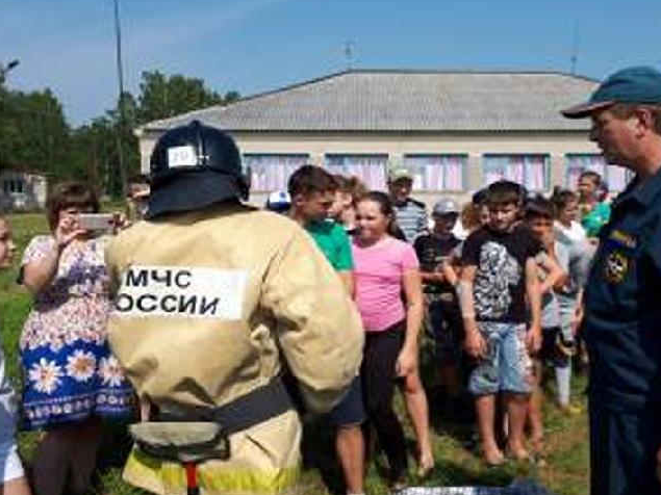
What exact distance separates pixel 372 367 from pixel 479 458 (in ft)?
4.40

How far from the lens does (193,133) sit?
2.78 meters

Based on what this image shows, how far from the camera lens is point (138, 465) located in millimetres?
2941

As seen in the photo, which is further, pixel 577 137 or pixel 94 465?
pixel 577 137

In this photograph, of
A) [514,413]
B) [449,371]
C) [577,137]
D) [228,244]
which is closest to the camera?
[228,244]

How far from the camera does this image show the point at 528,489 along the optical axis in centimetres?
410

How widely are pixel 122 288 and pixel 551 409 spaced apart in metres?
5.21

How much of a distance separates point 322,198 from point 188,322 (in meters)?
2.38

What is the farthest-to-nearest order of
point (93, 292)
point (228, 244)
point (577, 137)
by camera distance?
point (577, 137)
point (93, 292)
point (228, 244)

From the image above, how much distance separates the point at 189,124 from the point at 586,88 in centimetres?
3526

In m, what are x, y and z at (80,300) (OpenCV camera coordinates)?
(-1.34, 0.28, 4.85)

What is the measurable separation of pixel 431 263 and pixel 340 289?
182 inches

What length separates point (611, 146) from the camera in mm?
2969

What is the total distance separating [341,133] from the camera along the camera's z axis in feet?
104

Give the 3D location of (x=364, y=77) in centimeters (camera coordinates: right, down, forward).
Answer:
(150, -744, 3856)

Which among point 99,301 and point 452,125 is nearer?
point 99,301

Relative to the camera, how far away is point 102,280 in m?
4.94

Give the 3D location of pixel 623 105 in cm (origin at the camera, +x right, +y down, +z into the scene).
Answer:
(97, -47, 289)

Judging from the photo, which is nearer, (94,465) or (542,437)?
(94,465)

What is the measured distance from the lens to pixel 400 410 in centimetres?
711

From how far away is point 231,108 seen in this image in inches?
1335

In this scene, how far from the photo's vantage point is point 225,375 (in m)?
2.66

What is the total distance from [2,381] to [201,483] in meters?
1.32
